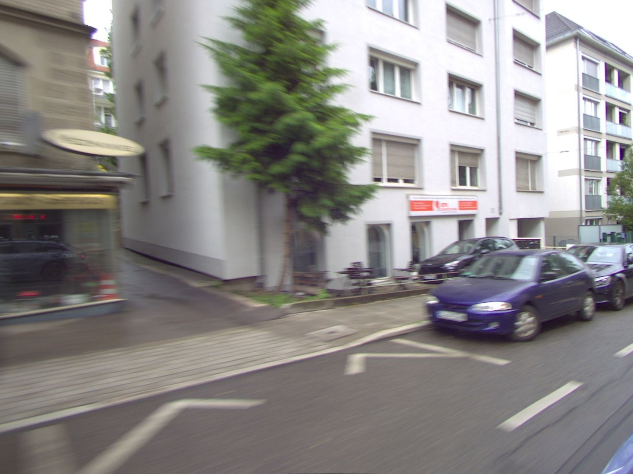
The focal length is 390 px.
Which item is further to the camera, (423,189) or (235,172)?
(423,189)

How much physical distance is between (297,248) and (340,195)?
3.86 meters

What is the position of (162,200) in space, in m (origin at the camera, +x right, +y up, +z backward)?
(-5.62, 1.29, -14.65)

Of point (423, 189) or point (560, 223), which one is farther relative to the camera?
point (560, 223)

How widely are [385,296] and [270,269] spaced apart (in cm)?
362

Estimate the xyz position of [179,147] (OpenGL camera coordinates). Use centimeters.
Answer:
(-441, 279, -1286)

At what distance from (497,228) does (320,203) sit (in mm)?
13064

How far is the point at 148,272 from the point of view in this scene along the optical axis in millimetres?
13030

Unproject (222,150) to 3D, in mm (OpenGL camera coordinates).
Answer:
(-2129, 1921, -9093)

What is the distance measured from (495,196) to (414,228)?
5.24m

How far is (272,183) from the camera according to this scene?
9.11m

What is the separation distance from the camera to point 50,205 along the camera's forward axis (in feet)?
23.8

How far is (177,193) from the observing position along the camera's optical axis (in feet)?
43.4

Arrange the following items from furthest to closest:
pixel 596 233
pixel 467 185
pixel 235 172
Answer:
pixel 596 233 > pixel 467 185 > pixel 235 172

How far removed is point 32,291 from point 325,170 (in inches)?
250

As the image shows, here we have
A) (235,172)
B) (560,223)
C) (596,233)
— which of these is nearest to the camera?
(235,172)

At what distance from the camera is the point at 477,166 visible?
18.2 meters

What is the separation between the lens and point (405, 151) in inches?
592

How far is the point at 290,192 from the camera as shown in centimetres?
997

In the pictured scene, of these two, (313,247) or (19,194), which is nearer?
(19,194)

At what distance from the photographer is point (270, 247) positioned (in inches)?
445

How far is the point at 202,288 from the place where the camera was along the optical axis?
32.4 ft

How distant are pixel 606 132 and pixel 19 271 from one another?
3526 cm
